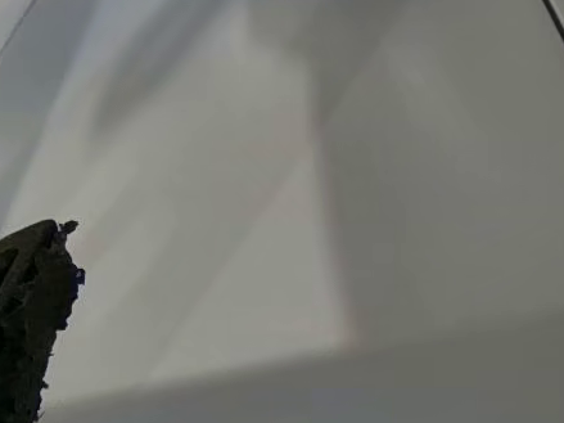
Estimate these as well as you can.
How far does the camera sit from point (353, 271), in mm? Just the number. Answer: 272
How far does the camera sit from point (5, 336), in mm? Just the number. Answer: 96
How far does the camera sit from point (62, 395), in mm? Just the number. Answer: 267
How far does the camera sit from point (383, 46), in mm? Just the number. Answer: 392
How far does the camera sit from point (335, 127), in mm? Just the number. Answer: 348
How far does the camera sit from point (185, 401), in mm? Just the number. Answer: 247
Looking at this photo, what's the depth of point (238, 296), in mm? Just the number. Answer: 280
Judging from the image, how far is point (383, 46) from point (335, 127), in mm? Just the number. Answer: 66
